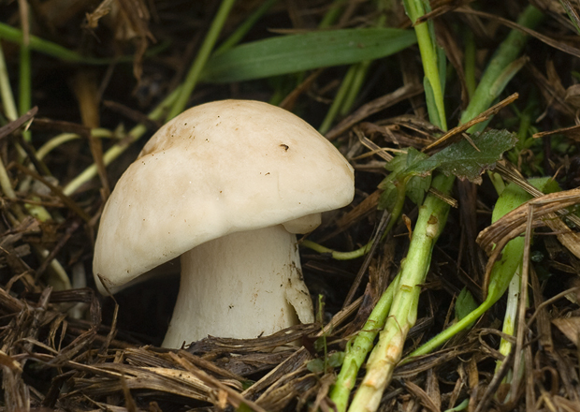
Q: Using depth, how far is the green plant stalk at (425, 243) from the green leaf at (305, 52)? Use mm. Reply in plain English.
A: Approximately 86 millimeters.
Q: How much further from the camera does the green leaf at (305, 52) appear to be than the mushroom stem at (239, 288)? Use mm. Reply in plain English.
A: Around 46 millimeters deeper.
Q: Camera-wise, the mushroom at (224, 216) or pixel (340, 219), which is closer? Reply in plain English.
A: Going with the mushroom at (224, 216).
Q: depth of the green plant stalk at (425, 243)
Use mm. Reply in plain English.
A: The green plant stalk at (425, 243) sits about 187 millimeters away.
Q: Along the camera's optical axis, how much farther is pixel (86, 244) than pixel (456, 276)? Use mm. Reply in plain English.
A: Roughly 41 millimeters farther from the camera.
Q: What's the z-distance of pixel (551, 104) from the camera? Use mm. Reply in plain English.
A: About 218 millimeters.
